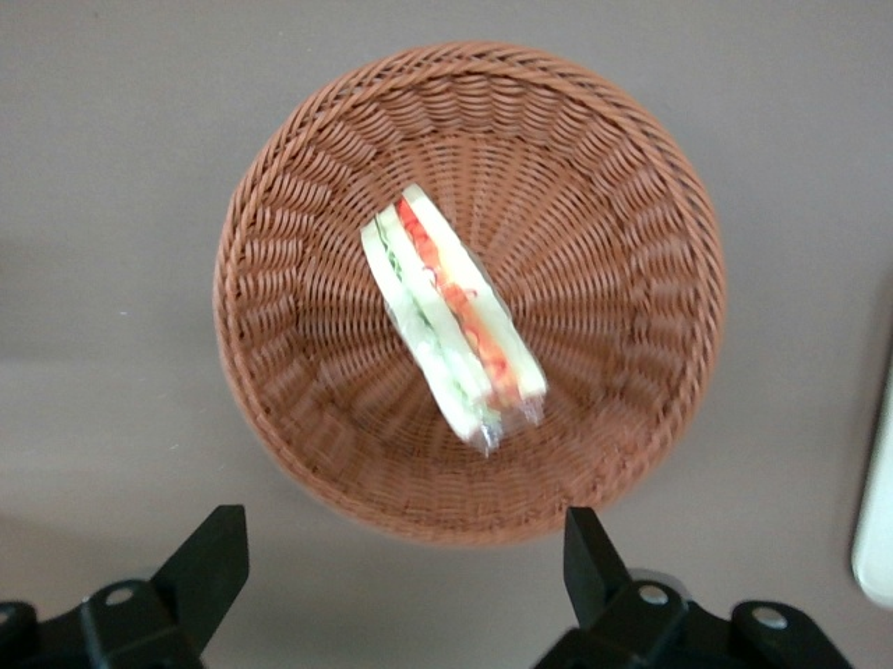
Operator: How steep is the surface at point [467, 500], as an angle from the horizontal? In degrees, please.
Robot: 57
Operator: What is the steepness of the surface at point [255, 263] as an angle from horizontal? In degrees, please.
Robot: 61
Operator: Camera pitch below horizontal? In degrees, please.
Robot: 78
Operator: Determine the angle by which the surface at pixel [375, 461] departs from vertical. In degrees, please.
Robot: 30
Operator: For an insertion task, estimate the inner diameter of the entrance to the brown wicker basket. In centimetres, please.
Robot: 27.2
